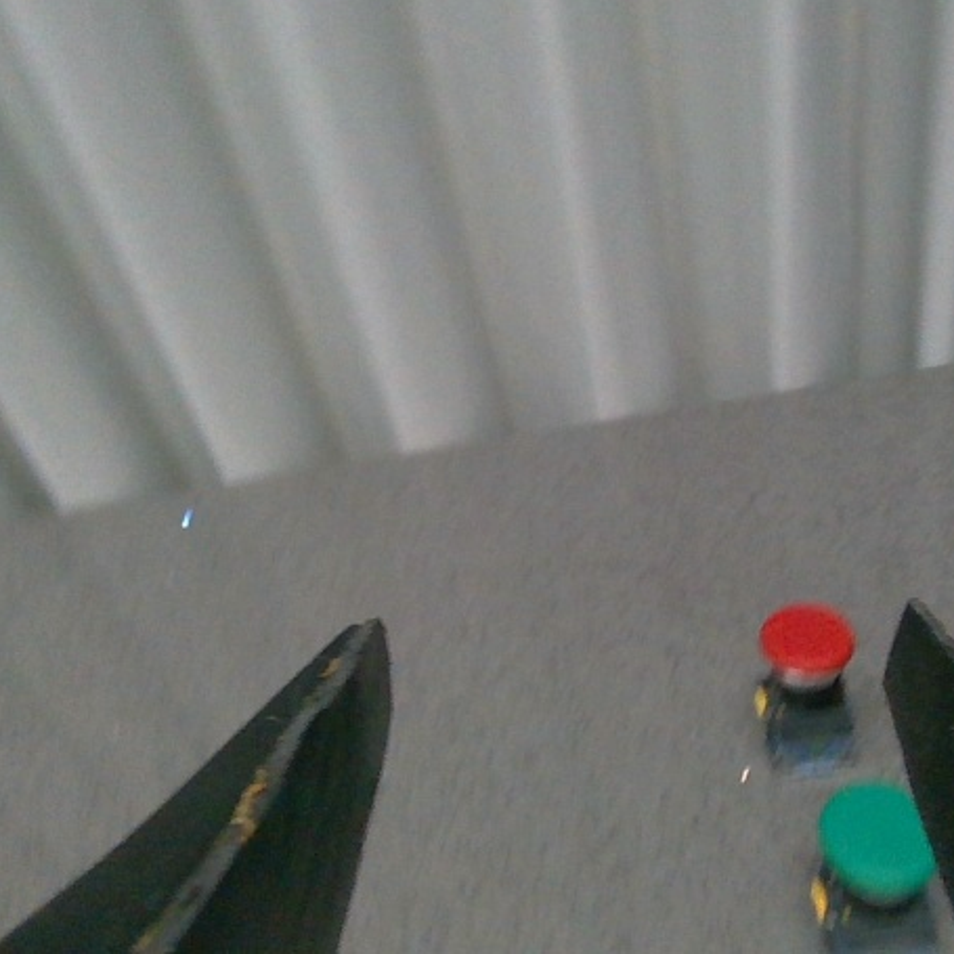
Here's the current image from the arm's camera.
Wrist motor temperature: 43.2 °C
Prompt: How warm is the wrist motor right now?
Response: The wrist motor is at 43.2 °C.

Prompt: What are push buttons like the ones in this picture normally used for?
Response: They are normally pressed to send a signal or switch something on or off.

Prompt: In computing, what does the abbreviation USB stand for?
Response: Universal Serial Bus

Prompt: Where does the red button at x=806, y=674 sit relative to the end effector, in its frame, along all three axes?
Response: The move that takes the tool tip to the red button at x=806, y=674, in its own frame, is 9.3 cm right, 17.3 cm down and 16.8 cm forward.

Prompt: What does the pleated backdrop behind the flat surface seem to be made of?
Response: It seems to be made of fabric, hanging in folds like a curtain.

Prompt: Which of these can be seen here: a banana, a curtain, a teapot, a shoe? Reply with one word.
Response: Curtain

